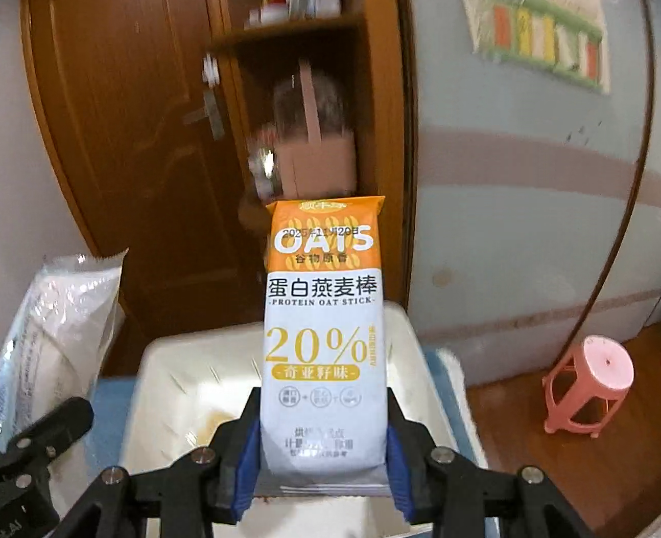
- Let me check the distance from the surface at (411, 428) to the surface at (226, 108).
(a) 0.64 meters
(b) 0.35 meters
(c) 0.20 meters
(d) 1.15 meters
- (d)
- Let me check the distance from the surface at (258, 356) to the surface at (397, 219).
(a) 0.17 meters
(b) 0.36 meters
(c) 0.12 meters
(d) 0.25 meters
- (b)
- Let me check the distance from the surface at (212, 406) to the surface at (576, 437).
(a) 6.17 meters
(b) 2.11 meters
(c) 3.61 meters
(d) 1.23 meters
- (d)
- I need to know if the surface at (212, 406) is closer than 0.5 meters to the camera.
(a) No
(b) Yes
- (b)
